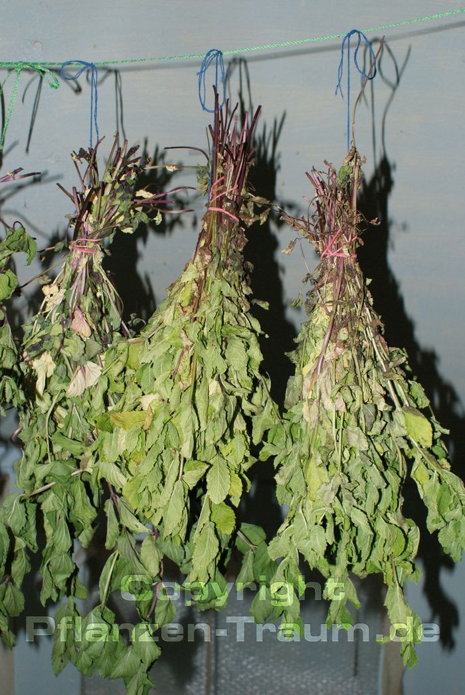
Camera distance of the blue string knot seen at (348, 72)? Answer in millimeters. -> It's about 930 millimeters away.
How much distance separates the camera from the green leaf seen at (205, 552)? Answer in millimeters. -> That's 834 millimeters.
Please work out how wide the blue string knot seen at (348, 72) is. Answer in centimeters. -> Something like 3.5 centimeters.
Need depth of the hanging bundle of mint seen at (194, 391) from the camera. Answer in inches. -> It's about 33.3 inches away.
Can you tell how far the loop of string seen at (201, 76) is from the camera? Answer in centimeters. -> The loop of string seen at (201, 76) sits about 101.2 centimeters away.
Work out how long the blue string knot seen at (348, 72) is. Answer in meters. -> around 0.113 meters
